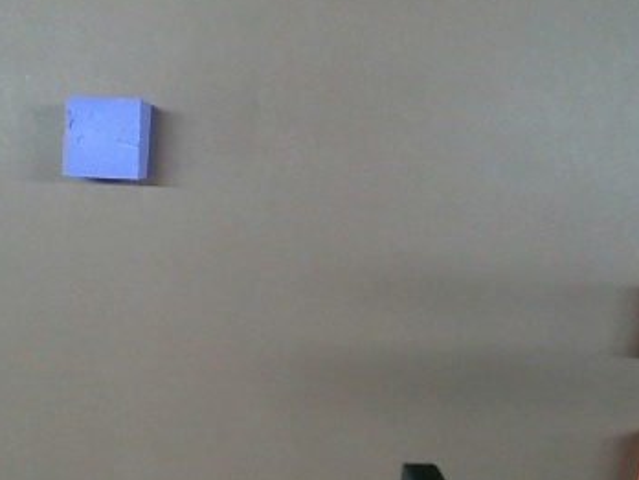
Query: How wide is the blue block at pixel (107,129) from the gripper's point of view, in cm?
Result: 6.4 cm
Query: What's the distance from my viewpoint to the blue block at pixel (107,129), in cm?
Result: 54.3 cm
